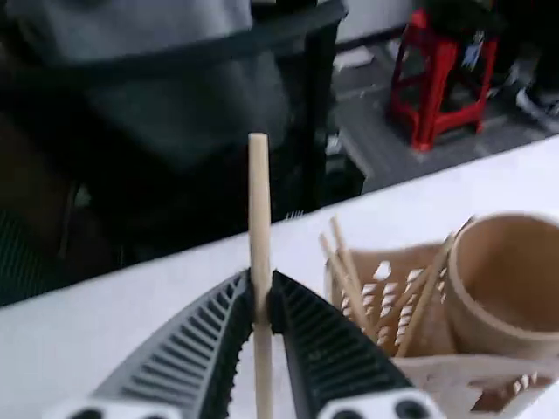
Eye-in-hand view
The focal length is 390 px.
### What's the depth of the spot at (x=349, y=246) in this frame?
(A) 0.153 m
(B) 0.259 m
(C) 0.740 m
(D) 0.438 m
D

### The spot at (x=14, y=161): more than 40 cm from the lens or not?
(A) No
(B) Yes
B

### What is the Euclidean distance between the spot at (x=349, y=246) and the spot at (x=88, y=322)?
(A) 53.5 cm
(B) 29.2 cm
B

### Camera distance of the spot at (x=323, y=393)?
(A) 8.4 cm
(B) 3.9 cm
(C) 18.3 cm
A

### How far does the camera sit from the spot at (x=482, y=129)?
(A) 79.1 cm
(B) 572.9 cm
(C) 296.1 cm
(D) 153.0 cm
D

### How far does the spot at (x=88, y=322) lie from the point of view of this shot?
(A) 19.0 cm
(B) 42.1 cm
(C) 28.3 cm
B

